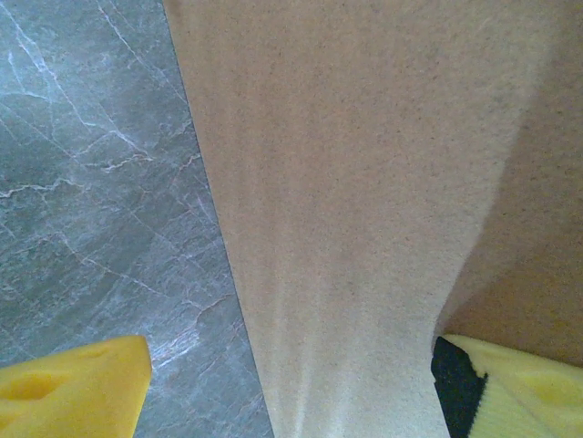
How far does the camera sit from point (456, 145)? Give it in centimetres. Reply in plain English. It's roughly 6.9 cm from the lens.
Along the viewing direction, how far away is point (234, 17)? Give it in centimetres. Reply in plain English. The depth is 9.4 cm.
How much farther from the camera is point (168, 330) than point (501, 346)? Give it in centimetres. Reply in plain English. Roughly 4.9 cm farther from the camera.
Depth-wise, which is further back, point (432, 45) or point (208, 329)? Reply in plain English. Point (208, 329) is the farther one.
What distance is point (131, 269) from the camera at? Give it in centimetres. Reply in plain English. Estimated at 11.8 cm.
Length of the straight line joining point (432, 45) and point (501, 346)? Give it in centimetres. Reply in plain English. Just about 6.6 cm.
